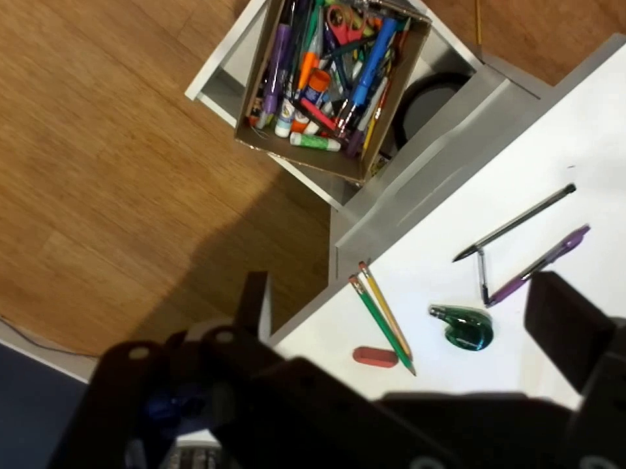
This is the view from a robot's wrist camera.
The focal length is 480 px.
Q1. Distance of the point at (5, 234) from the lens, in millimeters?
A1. 1433mm

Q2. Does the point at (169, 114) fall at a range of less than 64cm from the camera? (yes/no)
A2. no

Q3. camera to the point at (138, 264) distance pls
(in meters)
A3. 1.467m

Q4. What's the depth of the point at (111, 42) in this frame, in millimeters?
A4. 1150mm

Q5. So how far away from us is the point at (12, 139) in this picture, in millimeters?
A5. 1282mm

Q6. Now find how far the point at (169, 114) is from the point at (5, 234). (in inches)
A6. 26.4in

